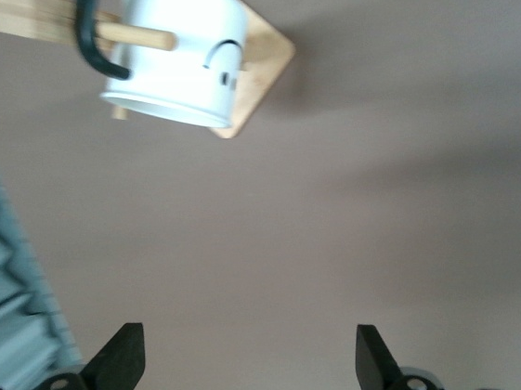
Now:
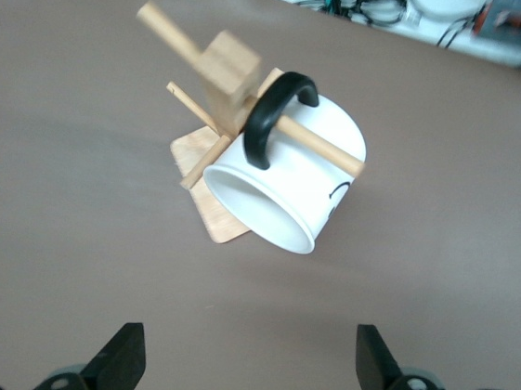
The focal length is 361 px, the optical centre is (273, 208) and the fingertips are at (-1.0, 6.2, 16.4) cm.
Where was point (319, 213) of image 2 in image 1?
[208, 89]
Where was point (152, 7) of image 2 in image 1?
out of view
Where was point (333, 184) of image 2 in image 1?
[202, 54]
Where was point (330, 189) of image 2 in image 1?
[201, 61]
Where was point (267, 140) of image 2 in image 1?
[115, 50]
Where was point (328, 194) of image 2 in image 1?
[202, 67]
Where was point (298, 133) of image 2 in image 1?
[116, 34]
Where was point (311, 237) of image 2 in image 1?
[218, 116]
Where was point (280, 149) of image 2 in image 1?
[133, 51]
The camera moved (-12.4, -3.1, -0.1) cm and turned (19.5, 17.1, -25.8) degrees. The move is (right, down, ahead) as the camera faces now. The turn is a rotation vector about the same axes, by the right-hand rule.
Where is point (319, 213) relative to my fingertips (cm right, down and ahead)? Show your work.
Same point in image 1: (208, 89)
Lens distortion: small
Without the rotation = (208, 89) rotated by (-19.5, -17.1, 25.8) degrees = (133, 168)
Disparity in x = 133 - 319 = -186 px
Pixels from centre = 133 - 273 = -140 px
Depth = (focal length * move right - pixels from centre * move ahead) / disparity = (361 * (-12.4) - (-140) * (-0.1)) / (-186) = (-4476.4 - 14) / (-186) = -4490.4 / (-186) = 24.1 cm
Right of the camera = (x - centre x) * depth / focal length = (319 - 273) * 24.1 / 361 = 3.1 cm
Down from the camera = (y - centre y) * depth / focal length = (213 - 208) * 24.1 / 361 = 0.3 cm
Offset = (right, down, depth) - fingertips = (3.1, 0.3, 24.1) - (-1.0, 6.2, 16.4) = (4.1, -5.9, 7.7) cm
Is that point where the fingertips would close? no
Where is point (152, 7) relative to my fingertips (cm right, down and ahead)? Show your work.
Same point in image 1: out of view, so can't triangulate
Estimated depth ≈ 19.8 cm
Right of the camera = (x - centre x) * depth / focal length = (152 - 273) * 19.8 / 361 = -6.6 cm
Down from the camera = (y - centre y) * depth / focal length = (7 - 208) * 19.8 / 361 = -11.0 cm
Offset = (right, down, depth) - fingertips = (-6.6, -11.0, 19.8) - (-1.0, 6.2, 16.4) = (-5.6, -17.2, 3.4) cm
Is that point where the fingertips would close? no
